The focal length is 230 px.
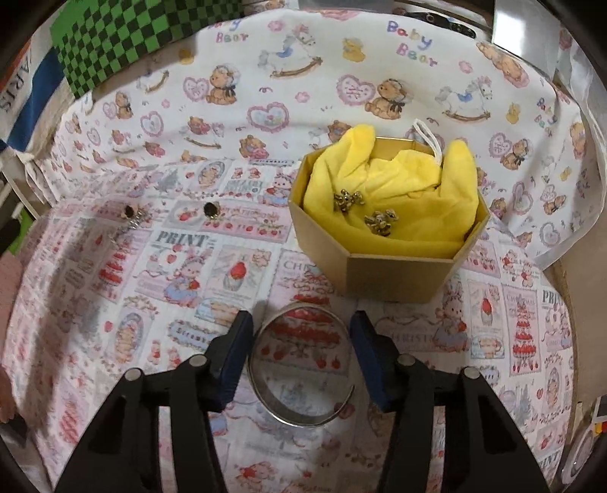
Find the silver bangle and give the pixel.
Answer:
(301, 366)

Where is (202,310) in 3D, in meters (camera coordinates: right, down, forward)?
(-0.062, 0.034, 0.133)

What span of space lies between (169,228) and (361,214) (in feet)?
0.509

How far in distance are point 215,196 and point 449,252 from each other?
0.603 feet

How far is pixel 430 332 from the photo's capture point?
0.115 meters

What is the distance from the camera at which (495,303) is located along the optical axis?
12.3 centimetres

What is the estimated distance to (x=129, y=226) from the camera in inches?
7.20

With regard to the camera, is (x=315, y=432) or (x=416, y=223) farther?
(x=416, y=223)

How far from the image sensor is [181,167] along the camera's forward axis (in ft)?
0.726

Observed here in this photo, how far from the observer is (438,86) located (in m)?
0.107

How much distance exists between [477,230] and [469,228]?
0.013 metres

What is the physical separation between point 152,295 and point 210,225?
70 mm

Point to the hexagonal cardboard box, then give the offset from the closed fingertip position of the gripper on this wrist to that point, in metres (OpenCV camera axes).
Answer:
(393, 270), offset (0.041, -0.030, -0.029)

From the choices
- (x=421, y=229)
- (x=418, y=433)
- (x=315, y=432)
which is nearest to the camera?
(x=418, y=433)

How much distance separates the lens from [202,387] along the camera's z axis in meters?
0.062

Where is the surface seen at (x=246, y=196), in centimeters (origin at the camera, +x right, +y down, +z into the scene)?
(-4.7, -5.0, 18.7)

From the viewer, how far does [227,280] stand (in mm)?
145

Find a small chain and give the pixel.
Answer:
(130, 215)

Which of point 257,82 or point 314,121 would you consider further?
point 314,121

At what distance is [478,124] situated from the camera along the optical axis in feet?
0.385
